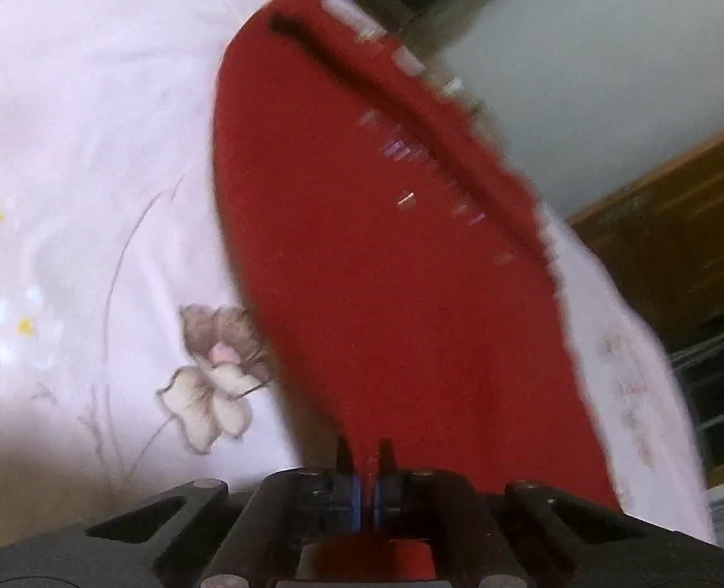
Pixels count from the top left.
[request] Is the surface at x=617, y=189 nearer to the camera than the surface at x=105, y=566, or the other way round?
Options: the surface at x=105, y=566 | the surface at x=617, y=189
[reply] the surface at x=105, y=566
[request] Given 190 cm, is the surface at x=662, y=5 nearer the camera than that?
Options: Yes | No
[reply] Yes
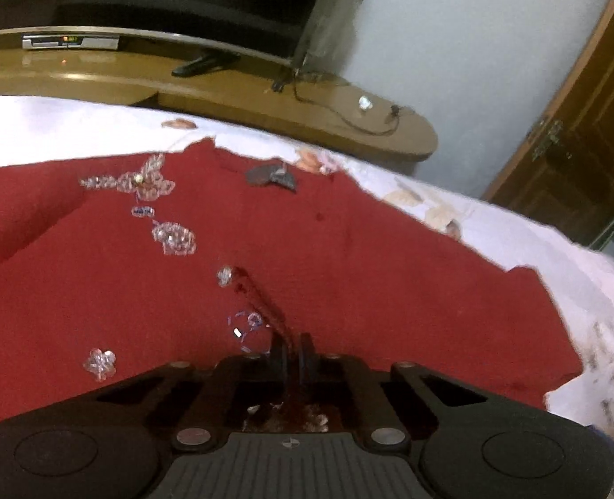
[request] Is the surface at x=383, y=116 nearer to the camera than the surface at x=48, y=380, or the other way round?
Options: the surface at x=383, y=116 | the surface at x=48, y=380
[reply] the surface at x=48, y=380
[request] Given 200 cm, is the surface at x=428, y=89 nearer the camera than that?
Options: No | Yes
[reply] Yes
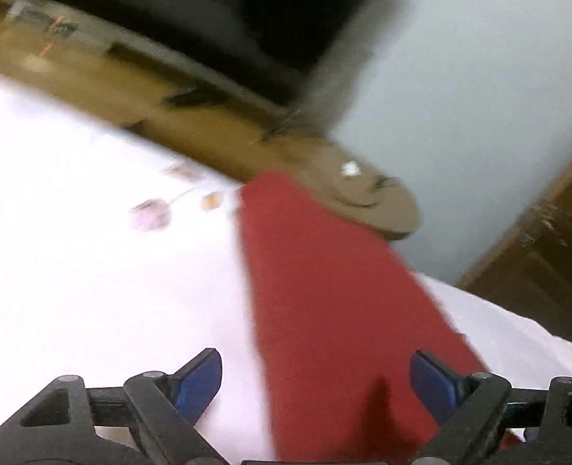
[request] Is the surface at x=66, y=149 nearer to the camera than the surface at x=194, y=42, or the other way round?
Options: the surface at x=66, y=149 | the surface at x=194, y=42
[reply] the surface at x=66, y=149
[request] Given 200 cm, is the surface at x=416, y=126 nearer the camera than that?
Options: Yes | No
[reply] Yes
